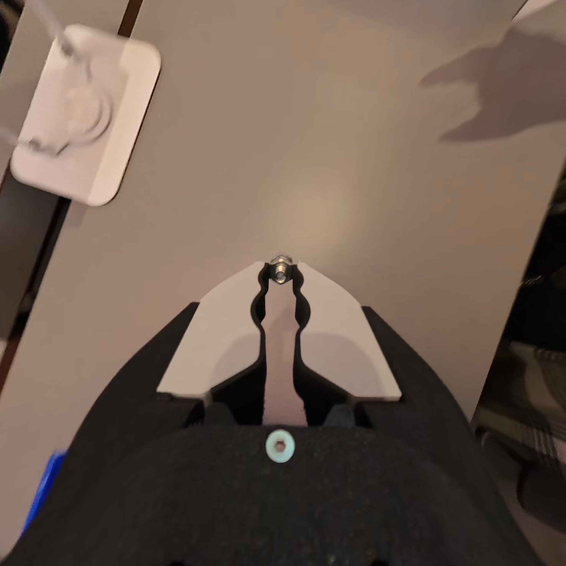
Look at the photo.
Operator: What distance separates the nut at (281, 272) from the camera?
(1) 13.2 cm
(2) 7.9 cm
(3) 36.2 cm
(4) 21.8 cm
Robot: 1
Operator: What distance separates the surface at (53, 252) from the camera?
(1) 33.3 cm
(2) 53.2 cm
Robot: 1
Operator: What distance separates the grey table at (306, 153) from the camera?
(1) 20.9 cm
(2) 30.4 cm
Robot: 2
Operator: What distance separates the surface at (44, 19) from the camera?
(1) 13.2 cm
(2) 27.5 cm
Robot: 2
Operator: What distance separates the surface at (444, 346) from the camera?
(1) 17.4 cm
(2) 45.6 cm
(3) 10.7 cm
(4) 28.1 cm
Robot: 4
Operator: What distance separates the surface at (235, 523) from the camera?
(1) 6.9 cm
(2) 4.0 cm
Robot: 2
Operator: Could you tell me how far apart the surface at (235, 523) and the surface at (444, 346) really are?
(1) 16.4 cm
(2) 31.5 cm
Robot: 2
